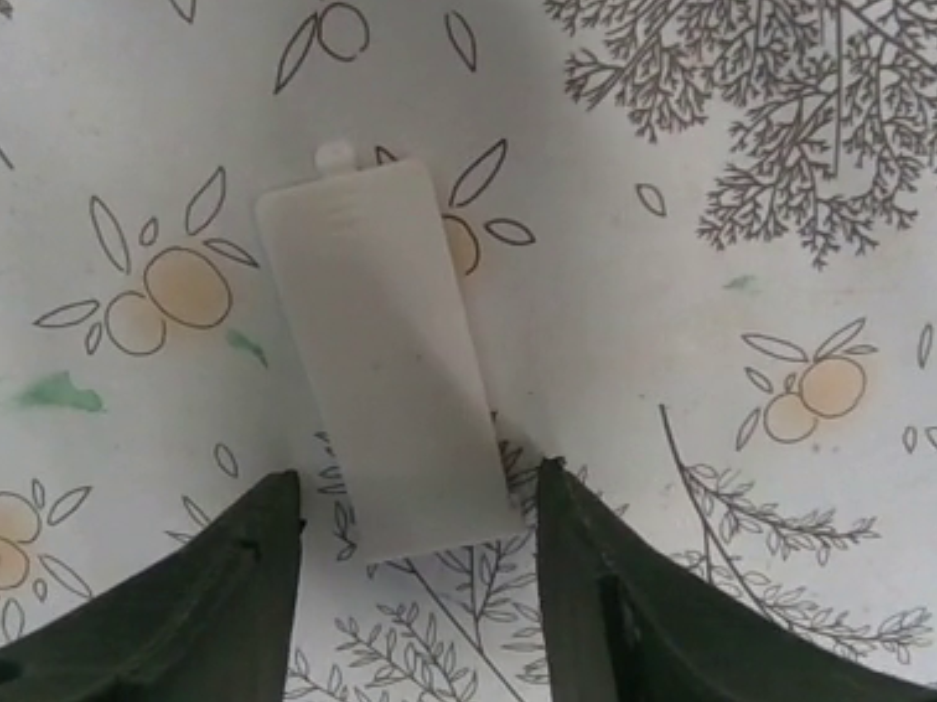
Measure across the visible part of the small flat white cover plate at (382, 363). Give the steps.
Physical size ~ 2.6 cm
Edge pixels: (295, 374), (467, 327)
Size in the image = sqrt((467 - 295)**2 + (374 - 327)**2) = 178 px
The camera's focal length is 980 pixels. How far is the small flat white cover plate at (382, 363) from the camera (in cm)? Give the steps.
Depth = focal length * physical size / size in the image = 980 * 2.6 / 178 = 14.3 cm
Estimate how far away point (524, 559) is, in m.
0.157
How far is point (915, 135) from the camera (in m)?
0.127
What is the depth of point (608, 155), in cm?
12.8
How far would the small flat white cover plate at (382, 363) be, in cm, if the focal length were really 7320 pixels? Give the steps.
Depth = focal length * physical size / size in the image = 7320 * 2.6 / 178 = 106.9 cm
